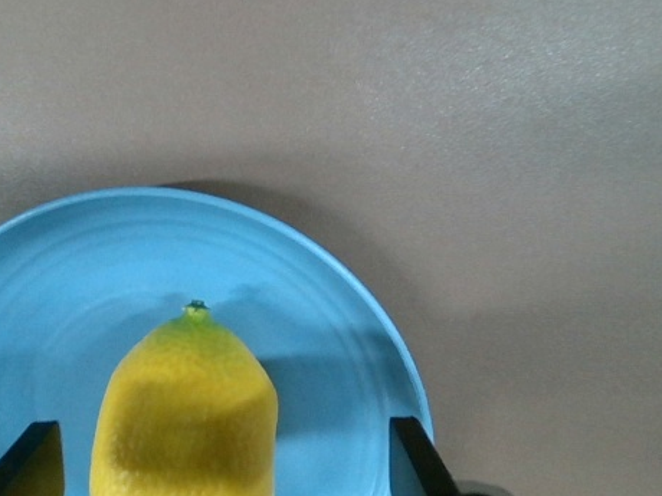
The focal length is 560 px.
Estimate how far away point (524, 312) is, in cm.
20.7
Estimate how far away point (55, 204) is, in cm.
18.1
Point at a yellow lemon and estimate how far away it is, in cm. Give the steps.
Location: (184, 439)
Edge pixels: (95, 434), (275, 434)
Apparent size = 275 - 95 = 180 px
Physical size ≈ 5.5 cm
Depth = focal length · physical size / apparent size = 560 · 5.5 / 180 = 17.1 cm
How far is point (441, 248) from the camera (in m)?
0.205
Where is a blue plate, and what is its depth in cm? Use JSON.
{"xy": [17, 324], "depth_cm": 20.7}
